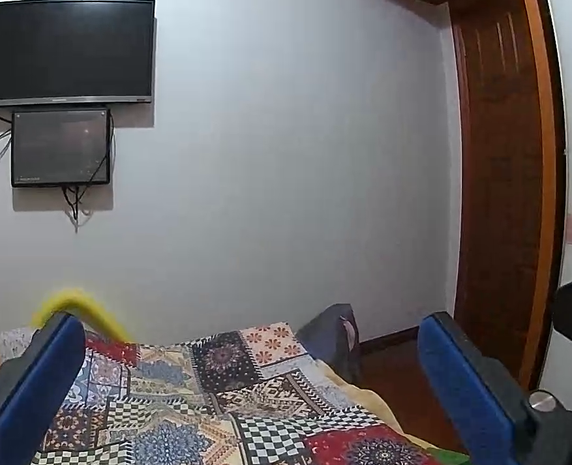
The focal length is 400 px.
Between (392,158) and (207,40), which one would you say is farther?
(392,158)

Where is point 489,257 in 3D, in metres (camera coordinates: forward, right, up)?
(1.996, 1.116, -0.154)

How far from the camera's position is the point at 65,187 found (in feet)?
4.539

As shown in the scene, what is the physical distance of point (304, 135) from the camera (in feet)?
5.933

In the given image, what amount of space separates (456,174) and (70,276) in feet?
6.885

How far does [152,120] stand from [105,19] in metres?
0.463

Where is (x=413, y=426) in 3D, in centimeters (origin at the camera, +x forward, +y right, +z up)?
(148.1, 54.2, -81.6)

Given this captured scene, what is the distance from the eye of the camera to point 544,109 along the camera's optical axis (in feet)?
3.444

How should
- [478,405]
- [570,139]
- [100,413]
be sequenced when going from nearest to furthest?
1. [478,405]
2. [100,413]
3. [570,139]

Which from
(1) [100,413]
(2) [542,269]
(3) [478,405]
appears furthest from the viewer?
(2) [542,269]

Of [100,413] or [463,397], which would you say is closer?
[463,397]

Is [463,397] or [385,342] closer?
[463,397]

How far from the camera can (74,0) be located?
1.221 m

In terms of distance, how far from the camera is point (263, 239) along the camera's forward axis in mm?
1775

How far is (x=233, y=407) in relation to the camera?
0.783 meters

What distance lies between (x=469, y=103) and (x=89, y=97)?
195.2cm

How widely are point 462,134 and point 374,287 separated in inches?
40.08

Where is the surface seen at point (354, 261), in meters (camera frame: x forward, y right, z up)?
(2.012, 0.347, -0.150)

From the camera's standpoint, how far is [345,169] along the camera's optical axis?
1.924 meters

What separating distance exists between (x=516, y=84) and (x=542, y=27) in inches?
29.69

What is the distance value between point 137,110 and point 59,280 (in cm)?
75.8

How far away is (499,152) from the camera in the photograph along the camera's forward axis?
185.8 centimetres

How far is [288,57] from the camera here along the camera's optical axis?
1728 mm
